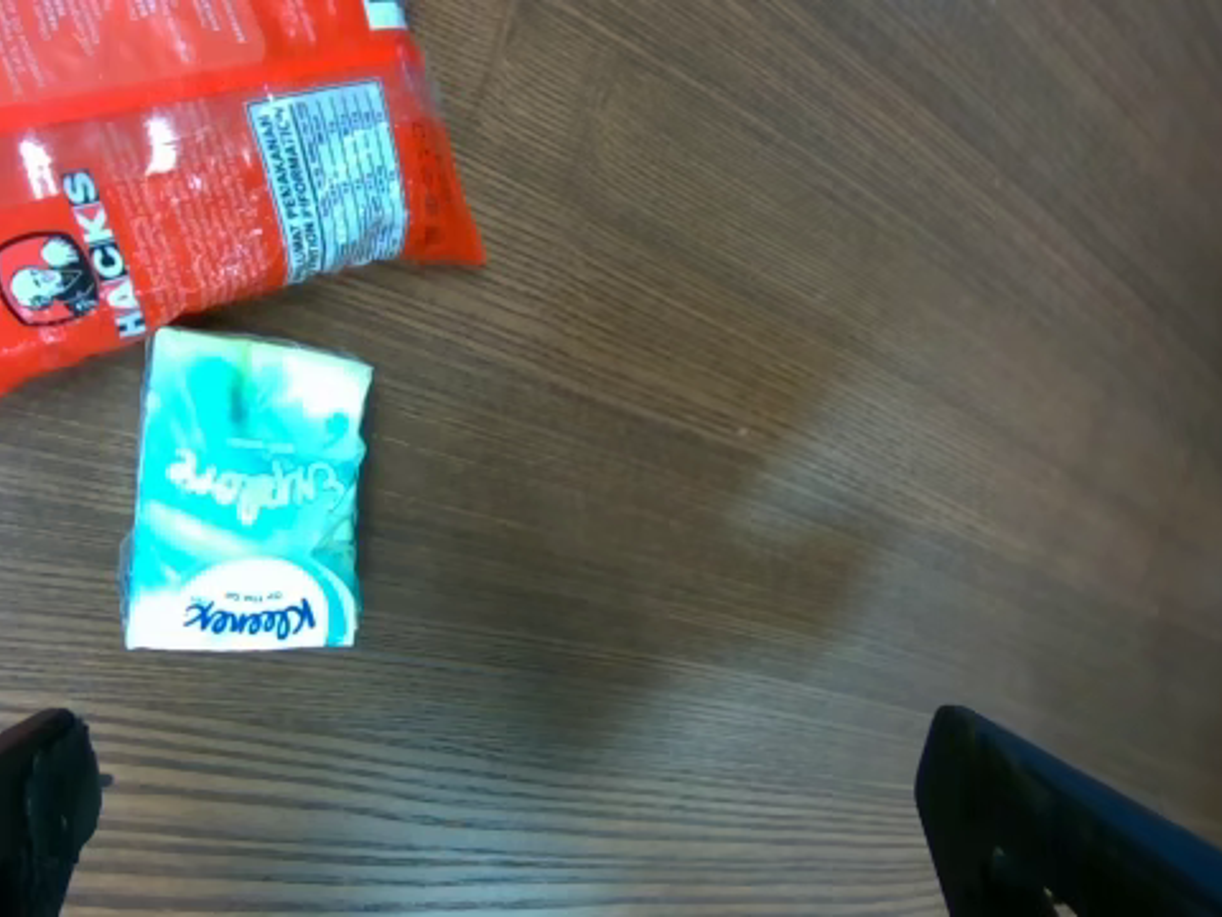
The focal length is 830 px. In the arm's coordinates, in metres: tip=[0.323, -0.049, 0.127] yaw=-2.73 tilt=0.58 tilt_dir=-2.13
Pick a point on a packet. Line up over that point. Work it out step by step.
Packet: at (238, 582)
Going straight down, the gripper lands at: (278, 545)
Offset right in the image: about -0.009 m
Offset up in the image: about -0.007 m
Image right, in the arm's axes = (cos(yaw), sin(yaw)) = (cos(-2.73), sin(-2.73)) = (-0.916, -0.400)
Image up, in the arm's axes = (-sin(yaw), cos(yaw)) = (0.400, -0.916)
Move = offset right * image right + offset up * image up = -0.009 * (-0.916, -0.400) + (-0.007) * (0.400, -0.916) = (0.005, 0.010) m
Goal = tip + move = (0.323, -0.049) + (0.005, 0.010) = (0.328, -0.039) m
Length of the move = sqrt(0.005^2 + 0.010^2) = 0.011 m
Lined up to begin with (within 0.02 m)? 0.011 < 0.02, so yes
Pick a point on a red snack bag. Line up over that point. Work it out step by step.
Red snack bag: at (95, 164)
Going straight down, the gripper lands at: (278, 545)
Offset right in the image: about -0.035 m
Offset up in the image: about 0.081 m
Image right, in the arm's axes = (cos(yaw), sin(yaw)) = (cos(-2.73), sin(-2.73)) = (-0.916, -0.400)
Image up, in the arm's axes = (-sin(yaw), cos(yaw)) = (0.400, -0.916)
Move = offset right * image right + offset up * image up = -0.035 * (-0.916, -0.400) + 0.081 * (0.400, -0.916) = (0.064, -0.060) m
Goal = tip + move = (0.323, -0.049) + (0.064, -0.060) = (0.387, -0.109) m
Length of the move = sqrt(0.064^2 + (-0.060)^2) = 0.088 m
Lined up to begin with (within 0.02 m)? 0.088 >= 0.02, so no
